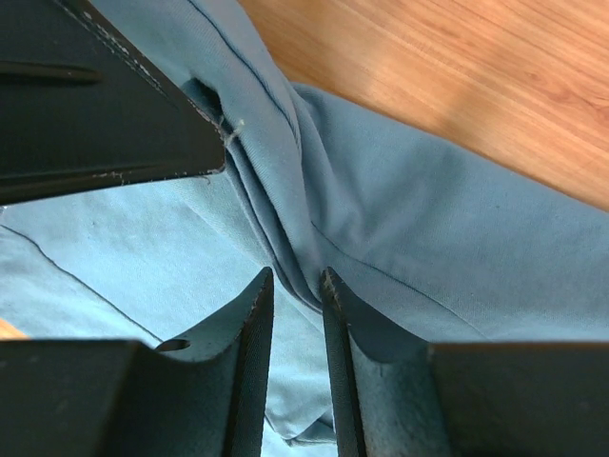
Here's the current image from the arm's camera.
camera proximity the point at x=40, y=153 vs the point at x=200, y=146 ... the point at x=40, y=153
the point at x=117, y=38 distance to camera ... 0.080m
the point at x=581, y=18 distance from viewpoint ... 0.118m
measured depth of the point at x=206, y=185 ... 0.174m
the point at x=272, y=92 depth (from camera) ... 0.120m
